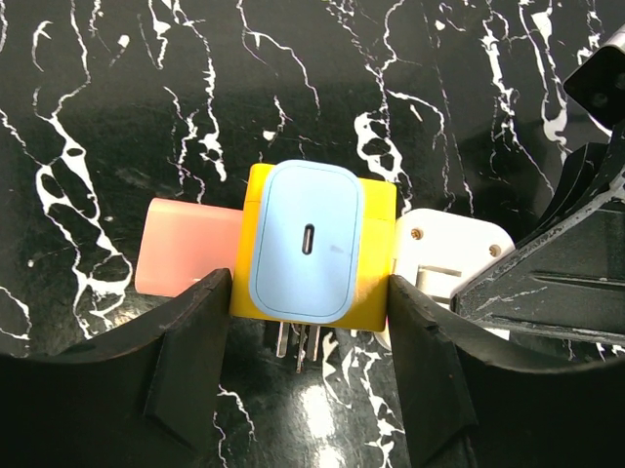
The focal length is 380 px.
The range from the camera to the yellow socket cube at [376, 268] is fourteen centimetres.
Along the camera's viewing axis, point [547, 60] is twenty-six centimetres out.
The extra depth of point [320, 75] over point [488, 305] is six centimetres.
In this photo, of point [403, 28] and point [431, 395], the more distant one is point [403, 28].
Measured from the camera, point [329, 84] sits behind point [231, 291] by eight centimetres.
